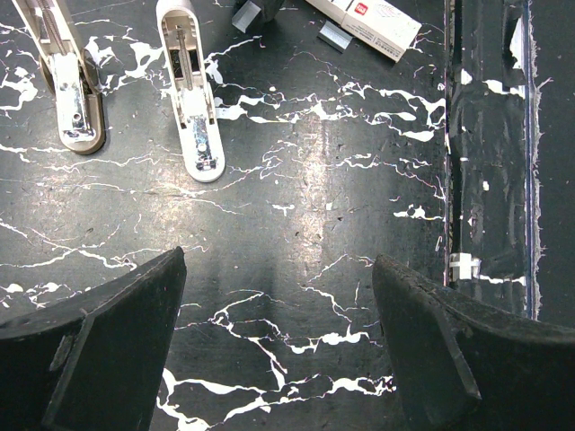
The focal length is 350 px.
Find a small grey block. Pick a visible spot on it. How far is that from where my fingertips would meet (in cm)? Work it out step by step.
Where the fingertips would meet: at (276, 262), depth: about 14.9 cm
Small grey block: at (332, 35), depth: about 27.9 cm
Forward = object depth - fingertip depth = 27.9 - 14.9 = 13.0 cm
Right of the fingertips: about 4.3 cm
Down from the fingertips: about -16.4 cm
Straight-line distance = sqrt(forward^2 + right^2 + down^2) = sqrt(13.0^2 + 4.3^2 + (-16.4)^2) = 21.4 cm
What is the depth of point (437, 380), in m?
0.087
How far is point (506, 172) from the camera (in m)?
0.296
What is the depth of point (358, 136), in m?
0.275
